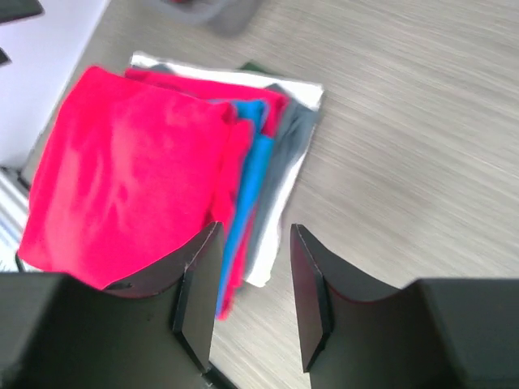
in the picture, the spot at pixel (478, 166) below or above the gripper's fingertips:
Above.
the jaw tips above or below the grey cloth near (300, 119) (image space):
Below.
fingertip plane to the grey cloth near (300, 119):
17.0 cm.
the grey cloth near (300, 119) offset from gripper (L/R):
Right 4.0 cm.
